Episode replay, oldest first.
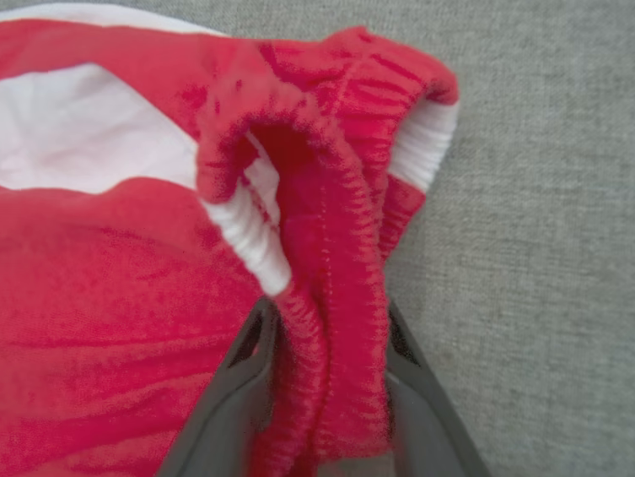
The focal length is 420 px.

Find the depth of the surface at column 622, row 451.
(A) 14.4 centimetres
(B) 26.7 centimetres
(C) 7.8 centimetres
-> (C) 7.8 centimetres
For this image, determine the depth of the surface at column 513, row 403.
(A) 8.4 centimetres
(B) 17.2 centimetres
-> (A) 8.4 centimetres
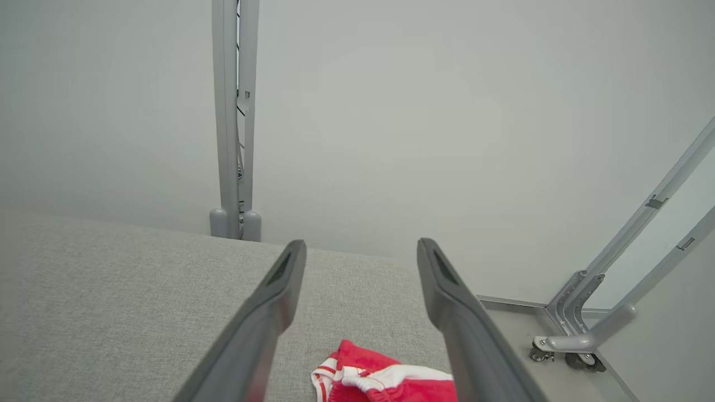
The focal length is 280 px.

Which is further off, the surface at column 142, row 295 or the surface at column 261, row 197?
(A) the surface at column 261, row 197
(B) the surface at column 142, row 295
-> (A) the surface at column 261, row 197
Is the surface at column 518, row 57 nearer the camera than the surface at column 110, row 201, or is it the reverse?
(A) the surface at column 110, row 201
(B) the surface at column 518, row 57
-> (B) the surface at column 518, row 57
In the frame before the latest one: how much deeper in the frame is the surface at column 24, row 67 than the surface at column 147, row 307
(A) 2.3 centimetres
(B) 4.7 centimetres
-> (A) 2.3 centimetres
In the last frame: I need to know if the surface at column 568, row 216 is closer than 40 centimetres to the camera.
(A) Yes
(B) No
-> (B) No
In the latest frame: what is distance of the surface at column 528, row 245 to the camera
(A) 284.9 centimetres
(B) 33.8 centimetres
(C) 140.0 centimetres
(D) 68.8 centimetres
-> (D) 68.8 centimetres
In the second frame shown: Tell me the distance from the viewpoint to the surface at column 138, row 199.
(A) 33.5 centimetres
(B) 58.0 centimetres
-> (B) 58.0 centimetres
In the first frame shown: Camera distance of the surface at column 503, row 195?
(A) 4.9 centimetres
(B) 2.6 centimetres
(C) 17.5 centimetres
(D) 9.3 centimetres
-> (D) 9.3 centimetres
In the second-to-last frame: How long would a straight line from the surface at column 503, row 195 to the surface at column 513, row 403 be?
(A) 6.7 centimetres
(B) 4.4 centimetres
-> (B) 4.4 centimetres
